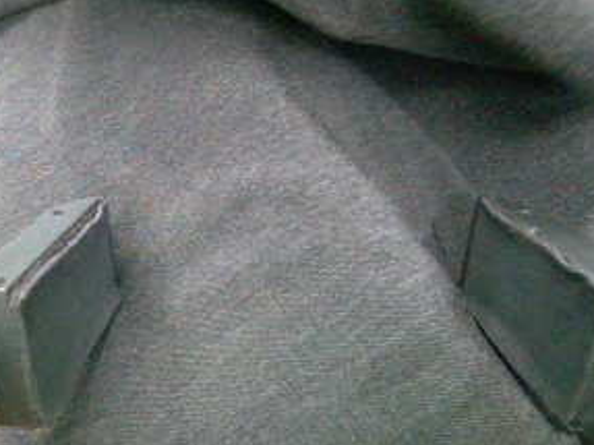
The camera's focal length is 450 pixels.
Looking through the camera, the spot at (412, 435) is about ninety millimetres away.
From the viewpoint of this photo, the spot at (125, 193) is one hundred fifteen millimetres away.
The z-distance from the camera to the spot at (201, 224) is one hundred nine millimetres.
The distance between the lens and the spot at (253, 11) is one hundred forty-three millimetres.
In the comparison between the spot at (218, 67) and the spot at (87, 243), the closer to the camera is the spot at (87, 243).
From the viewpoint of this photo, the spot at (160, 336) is ninety-seven millimetres away.
